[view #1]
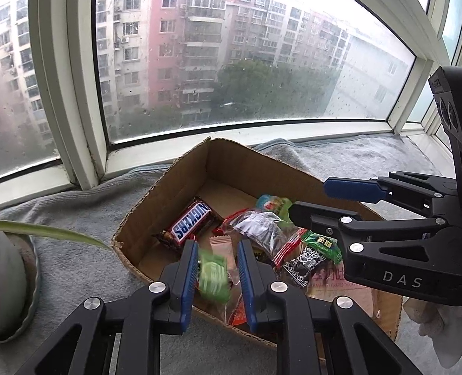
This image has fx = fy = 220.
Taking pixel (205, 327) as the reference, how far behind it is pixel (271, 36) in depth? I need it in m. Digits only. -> 0.085
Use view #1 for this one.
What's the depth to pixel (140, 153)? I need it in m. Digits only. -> 0.271
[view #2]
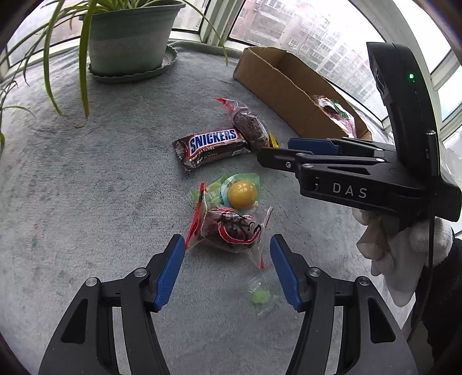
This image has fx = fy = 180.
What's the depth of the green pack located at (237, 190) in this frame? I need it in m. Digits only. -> 0.157
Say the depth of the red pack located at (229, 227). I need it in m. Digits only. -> 0.123
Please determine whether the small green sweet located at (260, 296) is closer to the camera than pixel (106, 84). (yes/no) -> yes
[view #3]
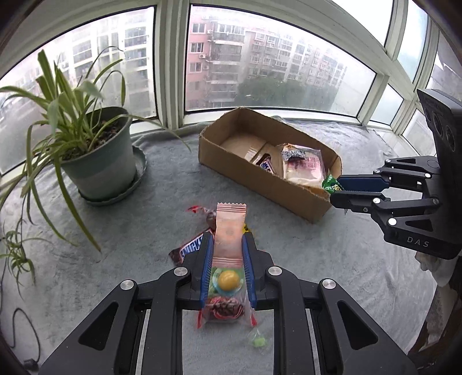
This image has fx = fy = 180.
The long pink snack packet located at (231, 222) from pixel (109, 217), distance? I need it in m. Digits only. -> 0.227
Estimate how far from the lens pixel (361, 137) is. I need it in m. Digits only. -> 0.580
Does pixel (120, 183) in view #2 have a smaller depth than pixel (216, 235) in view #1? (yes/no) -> yes
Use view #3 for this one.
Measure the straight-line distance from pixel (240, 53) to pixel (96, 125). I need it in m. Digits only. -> 0.357
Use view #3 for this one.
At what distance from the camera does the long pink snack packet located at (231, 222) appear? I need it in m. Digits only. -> 0.132
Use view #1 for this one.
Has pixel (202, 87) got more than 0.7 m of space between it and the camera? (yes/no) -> no
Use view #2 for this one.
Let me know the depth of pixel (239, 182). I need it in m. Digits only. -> 0.163
